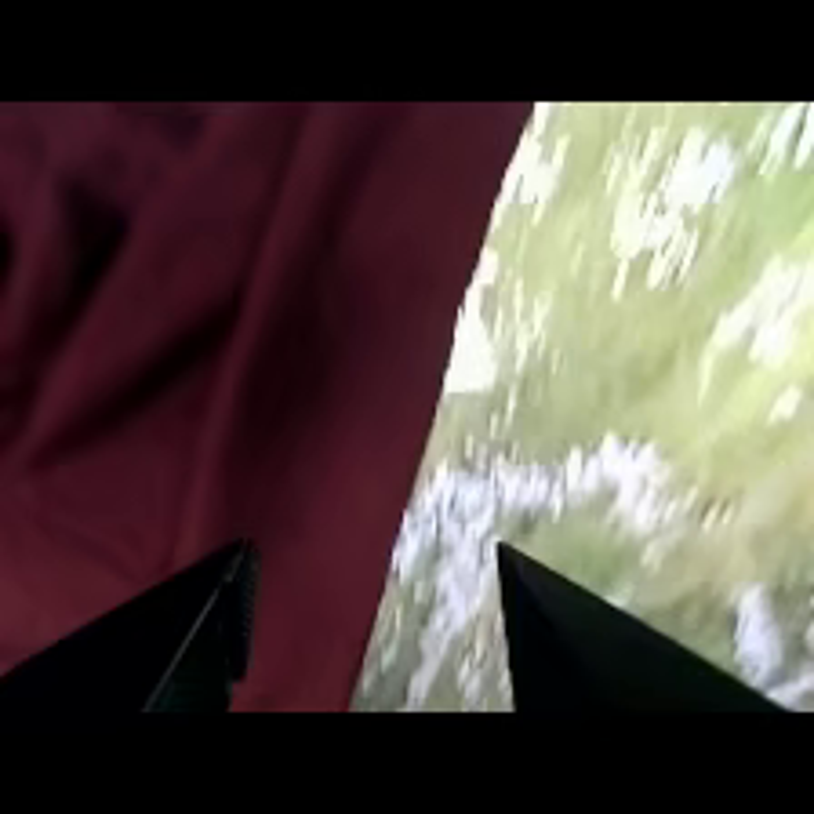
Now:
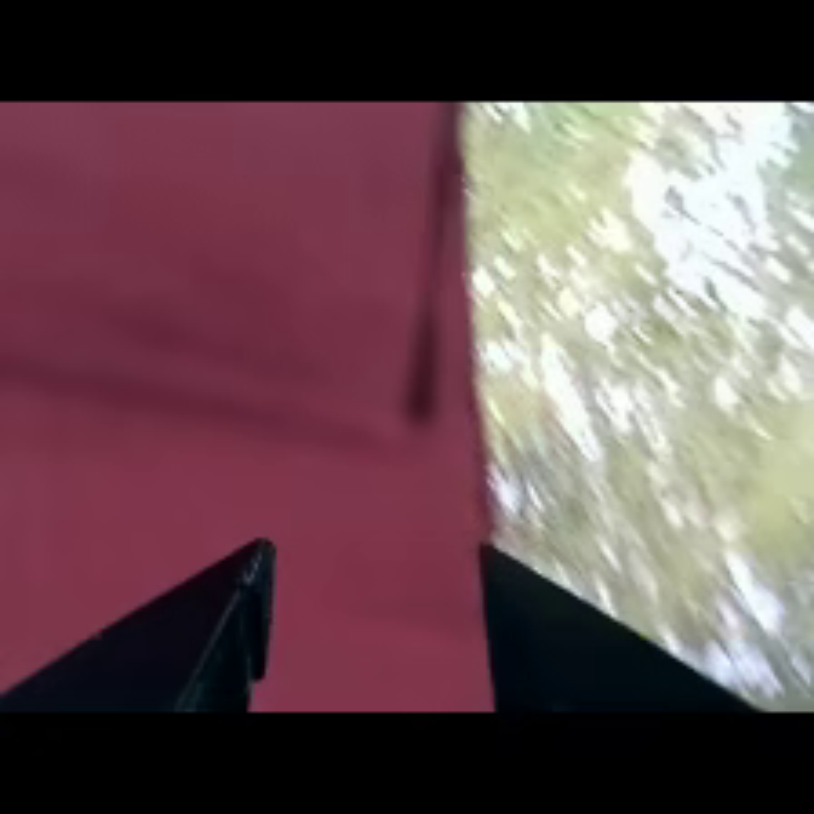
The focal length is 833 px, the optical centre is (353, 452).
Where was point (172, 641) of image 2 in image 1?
on the gripper
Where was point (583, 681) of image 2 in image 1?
on the gripper
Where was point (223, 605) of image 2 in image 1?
on the gripper
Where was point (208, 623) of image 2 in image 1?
on the gripper
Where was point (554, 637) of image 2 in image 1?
on the gripper
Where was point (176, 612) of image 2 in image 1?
on the gripper
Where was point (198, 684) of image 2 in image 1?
on the gripper
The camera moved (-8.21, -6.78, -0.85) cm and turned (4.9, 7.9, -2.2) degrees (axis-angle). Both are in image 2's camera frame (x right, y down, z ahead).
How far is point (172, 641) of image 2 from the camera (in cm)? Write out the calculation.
Match in image 1: it moves with the camera, so can't triangulate
Depth by eye ≈ 14.4 cm
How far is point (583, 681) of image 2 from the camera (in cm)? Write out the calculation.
Match in image 1: it moves with the camera, so can't triangulate
Depth by eye ≈ 13.7 cm
